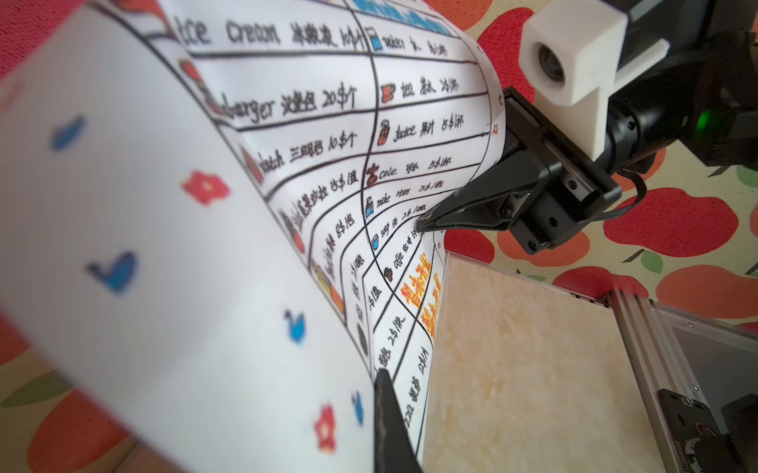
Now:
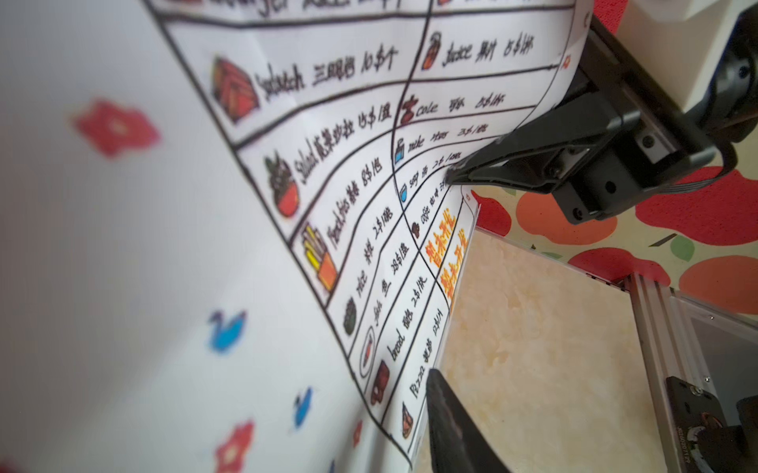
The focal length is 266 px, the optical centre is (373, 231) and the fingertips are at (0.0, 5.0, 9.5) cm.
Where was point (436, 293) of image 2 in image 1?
[418, 331]
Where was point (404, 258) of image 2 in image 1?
[376, 300]
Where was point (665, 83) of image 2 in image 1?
[575, 139]
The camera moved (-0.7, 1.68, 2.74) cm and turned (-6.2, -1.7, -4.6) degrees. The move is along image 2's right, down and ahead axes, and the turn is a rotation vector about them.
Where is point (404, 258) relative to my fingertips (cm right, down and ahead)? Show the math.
Match in image 1: (376, 300)
Lens distortion: small, but non-square pixels can throw off triangulation
Estimated depth ≈ 12.8 cm
Right of the camera = (x − centre x) × depth ÷ focal length = (404 − 373) × 12.8 ÷ 266 = 1.5 cm
Down from the camera = (y − centre y) × depth ÷ focal length = (258 − 231) × 12.8 ÷ 266 = 1.3 cm
From the fingertips = (right, down, depth) − fingertips = (1.5, 1.3, 12.8) − (0.0, 5.0, 9.5) = (1.5, -3.7, 3.3) cm
If I closed now, would that point be between the fingertips? no
